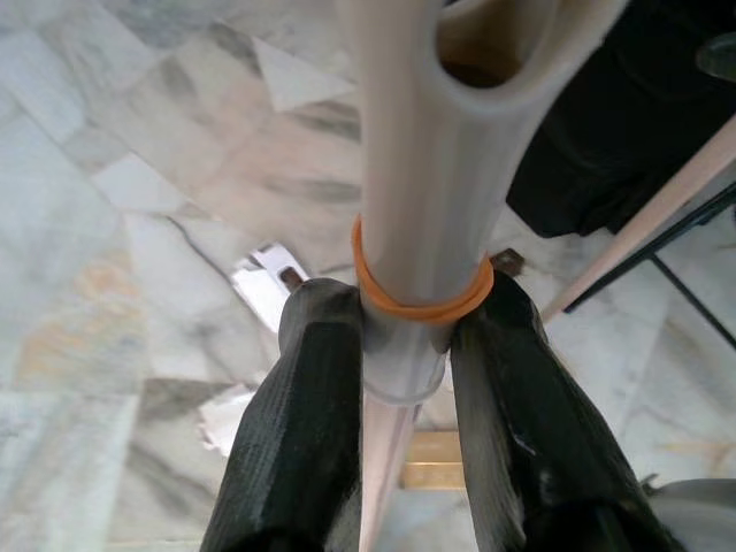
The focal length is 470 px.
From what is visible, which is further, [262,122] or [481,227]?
[262,122]

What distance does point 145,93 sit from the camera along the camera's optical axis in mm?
1051

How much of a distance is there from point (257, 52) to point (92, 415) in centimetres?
87.7

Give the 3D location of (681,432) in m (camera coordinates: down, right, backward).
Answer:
(0.293, 0.577, -0.873)

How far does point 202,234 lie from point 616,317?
853mm

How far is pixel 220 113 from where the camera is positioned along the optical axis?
3.436ft

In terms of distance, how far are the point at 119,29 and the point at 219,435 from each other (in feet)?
3.271

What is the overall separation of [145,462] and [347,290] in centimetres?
81.7

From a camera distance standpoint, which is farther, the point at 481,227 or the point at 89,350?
the point at 89,350

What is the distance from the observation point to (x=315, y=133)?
1.048 meters

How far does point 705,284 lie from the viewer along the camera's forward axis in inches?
39.60

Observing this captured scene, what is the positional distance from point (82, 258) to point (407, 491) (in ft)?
2.414

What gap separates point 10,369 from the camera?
808 millimetres

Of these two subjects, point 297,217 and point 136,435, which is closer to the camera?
point 136,435

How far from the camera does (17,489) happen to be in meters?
0.733

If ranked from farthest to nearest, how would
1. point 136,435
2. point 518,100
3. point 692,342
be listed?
point 692,342 → point 136,435 → point 518,100

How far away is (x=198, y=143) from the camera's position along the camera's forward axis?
1010 millimetres

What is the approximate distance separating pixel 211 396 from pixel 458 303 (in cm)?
81.5

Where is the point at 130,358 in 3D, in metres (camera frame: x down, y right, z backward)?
(0.146, -0.429, -0.827)

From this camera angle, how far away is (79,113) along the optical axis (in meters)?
1.015

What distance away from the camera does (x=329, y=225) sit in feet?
3.141

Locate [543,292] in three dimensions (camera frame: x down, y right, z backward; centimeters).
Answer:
(3.3, 34.3, -94.1)

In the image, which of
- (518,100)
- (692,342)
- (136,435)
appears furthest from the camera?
(692,342)
